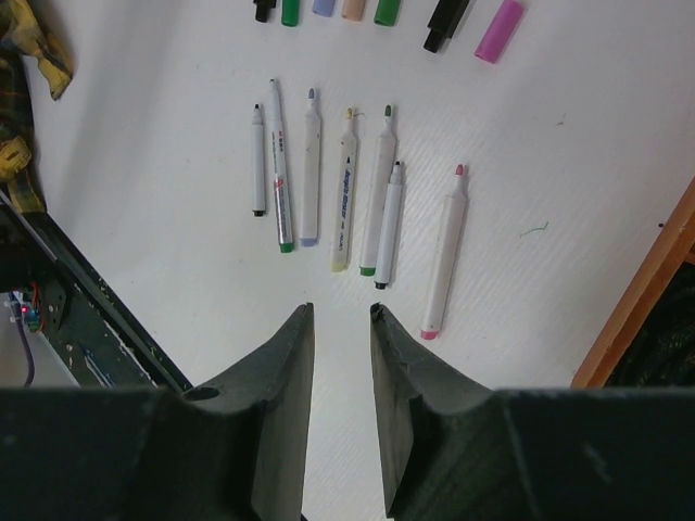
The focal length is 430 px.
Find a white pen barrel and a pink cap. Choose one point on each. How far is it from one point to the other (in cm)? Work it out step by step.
White pen barrel: pixel (394, 192), depth ≈ 27.4 cm
Pink cap: pixel (505, 22), depth ≈ 22.7 cm
Gap across the image ≈ 10.1 cm
Depth gap = 27.4 − 22.7 = 4.7 cm
Total distance = √(gap across the image² + depth gap²) = √(10.1² + 4.7²) = 11.1 cm
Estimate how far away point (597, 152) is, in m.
0.219
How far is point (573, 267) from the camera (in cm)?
23.2
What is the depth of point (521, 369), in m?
0.254
